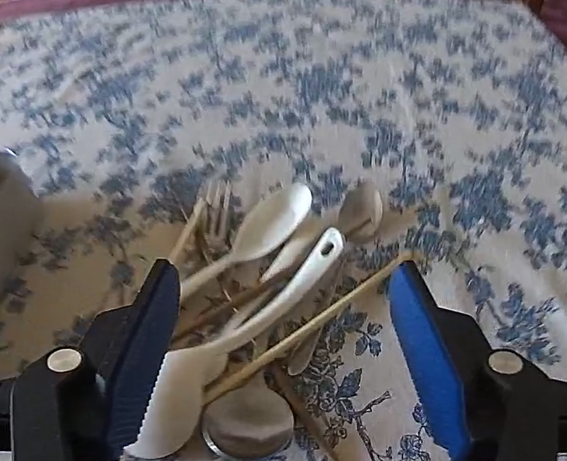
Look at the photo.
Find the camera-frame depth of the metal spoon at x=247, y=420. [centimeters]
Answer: Estimated at 21.8 cm.
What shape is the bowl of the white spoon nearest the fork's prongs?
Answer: It is oval.
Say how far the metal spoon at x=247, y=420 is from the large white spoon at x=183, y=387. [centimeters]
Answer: roughly 3.6 cm
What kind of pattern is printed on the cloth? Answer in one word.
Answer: Floral
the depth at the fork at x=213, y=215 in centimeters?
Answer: It's about 33.2 cm away.
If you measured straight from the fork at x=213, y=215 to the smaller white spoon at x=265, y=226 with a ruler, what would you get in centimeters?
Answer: It's about 4.6 cm.
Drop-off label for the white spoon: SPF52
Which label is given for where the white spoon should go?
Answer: SPF52
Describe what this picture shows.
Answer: A gripper with two blue-padded fingers is held over a pile of spoons, a fork and thin sticks on a cloth-covered surface.
